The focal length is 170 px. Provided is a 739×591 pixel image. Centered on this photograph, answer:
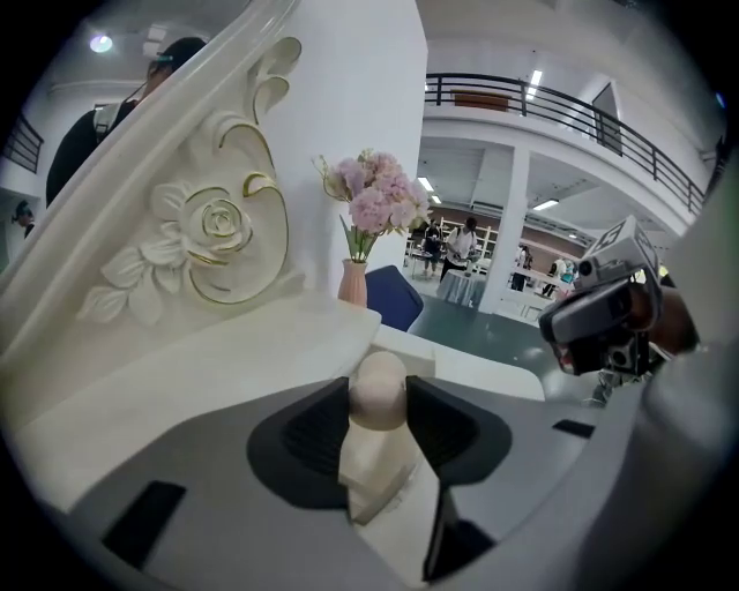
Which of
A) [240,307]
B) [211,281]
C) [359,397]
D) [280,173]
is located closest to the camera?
[359,397]

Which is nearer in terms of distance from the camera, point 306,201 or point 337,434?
point 337,434

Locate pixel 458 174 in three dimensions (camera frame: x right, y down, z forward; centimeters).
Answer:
(179.3, -250.4, 299.5)

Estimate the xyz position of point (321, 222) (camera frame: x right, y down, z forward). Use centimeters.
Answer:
(-9.1, -12.9, 28.9)

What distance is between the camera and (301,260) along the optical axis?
0.274 meters

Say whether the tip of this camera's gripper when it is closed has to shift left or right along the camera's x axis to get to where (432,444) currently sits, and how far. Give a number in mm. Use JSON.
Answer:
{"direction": "right", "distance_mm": 21}

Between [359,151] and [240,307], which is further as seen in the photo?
[359,151]

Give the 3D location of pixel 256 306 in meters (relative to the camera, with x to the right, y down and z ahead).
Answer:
(-0.134, 0.014, 0.180)

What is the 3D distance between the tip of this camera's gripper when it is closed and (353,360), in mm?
41

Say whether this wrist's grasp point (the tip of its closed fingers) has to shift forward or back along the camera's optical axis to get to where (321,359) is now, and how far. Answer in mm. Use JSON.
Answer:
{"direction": "forward", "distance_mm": 27}

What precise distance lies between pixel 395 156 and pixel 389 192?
0.458 metres

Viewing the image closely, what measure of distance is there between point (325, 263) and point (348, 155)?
222mm

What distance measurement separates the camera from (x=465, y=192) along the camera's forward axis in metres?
3.374

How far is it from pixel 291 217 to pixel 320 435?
10.24 inches

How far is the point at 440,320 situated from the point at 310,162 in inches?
80.07

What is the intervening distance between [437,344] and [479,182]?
13.858ft

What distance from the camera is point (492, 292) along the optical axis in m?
2.081

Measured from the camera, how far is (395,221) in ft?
0.498

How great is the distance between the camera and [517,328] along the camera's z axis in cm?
189.4

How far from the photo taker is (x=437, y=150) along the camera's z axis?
2.408 m

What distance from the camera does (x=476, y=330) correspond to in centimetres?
181.4

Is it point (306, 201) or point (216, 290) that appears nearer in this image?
point (216, 290)

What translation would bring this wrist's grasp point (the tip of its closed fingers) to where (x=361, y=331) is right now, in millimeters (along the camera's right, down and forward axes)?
(-19, -14, 71)

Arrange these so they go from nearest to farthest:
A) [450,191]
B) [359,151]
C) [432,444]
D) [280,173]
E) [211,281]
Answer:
1. [432,444]
2. [211,281]
3. [280,173]
4. [359,151]
5. [450,191]

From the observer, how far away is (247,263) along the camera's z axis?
0.156 m

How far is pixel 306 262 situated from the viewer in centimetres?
28.6

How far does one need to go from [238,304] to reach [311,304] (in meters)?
0.087
